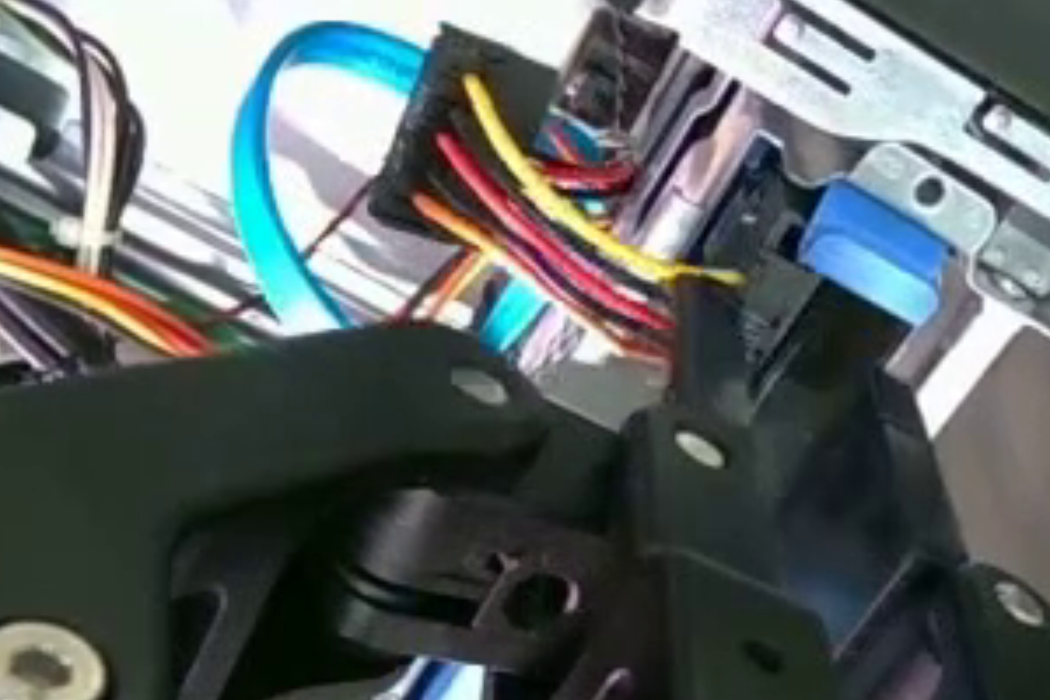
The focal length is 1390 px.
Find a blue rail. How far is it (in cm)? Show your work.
Location: (859, 253)
Opposite edges: (809, 214), (940, 288)
Apparent size = √((940 − 809)² + (288 − 214)²) = 150 px
Physical size ≈ 1.7 cm
Distance from the camera = focal length × physical size ÷ apparent size = 1390 × 1.7 ÷ 150 = 15.8 cm
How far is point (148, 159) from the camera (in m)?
0.317
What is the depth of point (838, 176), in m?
0.155
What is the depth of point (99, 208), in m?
0.254
